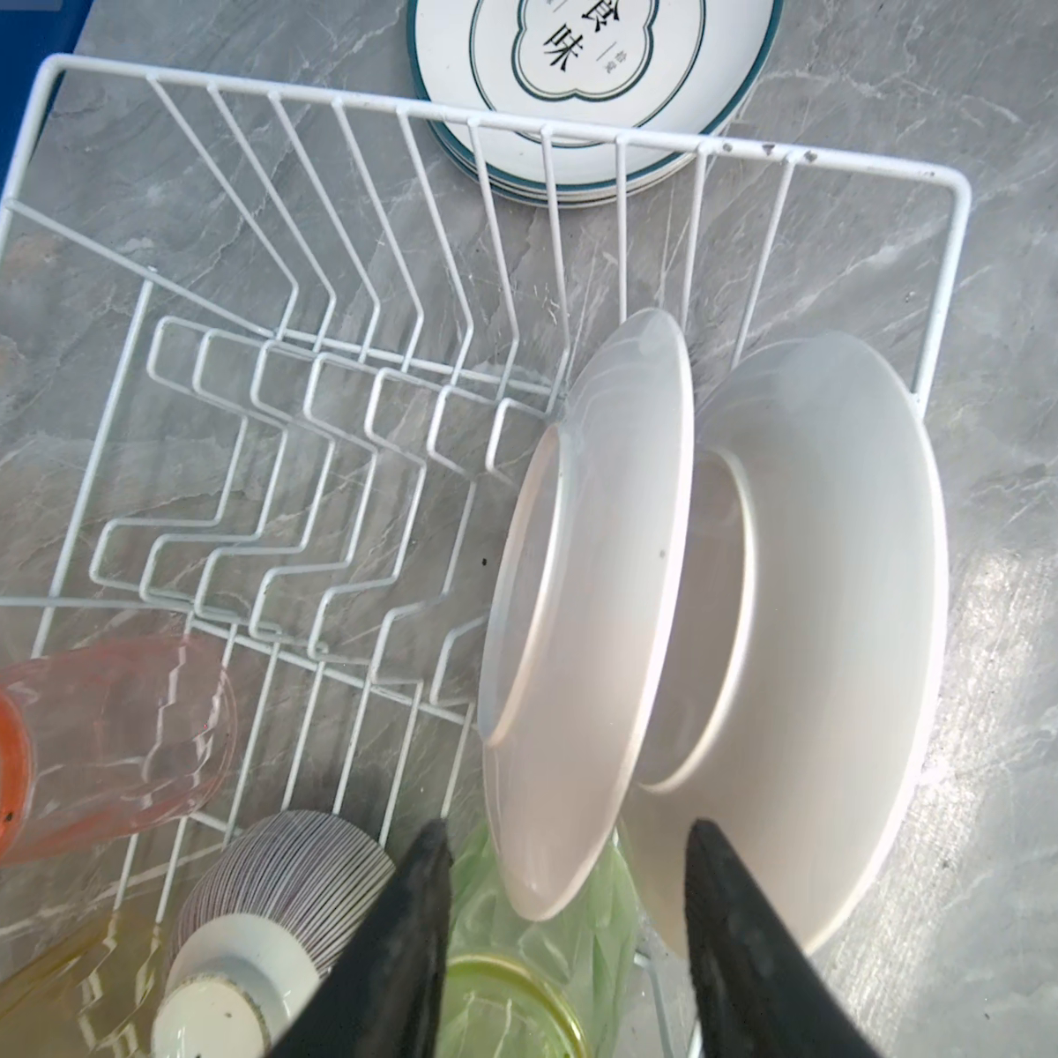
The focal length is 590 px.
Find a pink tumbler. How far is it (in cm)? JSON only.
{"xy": [34, 762], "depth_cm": 20.8}
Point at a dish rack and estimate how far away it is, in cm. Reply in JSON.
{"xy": [346, 328], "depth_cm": 32.3}
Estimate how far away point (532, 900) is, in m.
0.148
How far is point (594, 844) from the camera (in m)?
0.127
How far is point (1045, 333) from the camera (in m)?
0.263
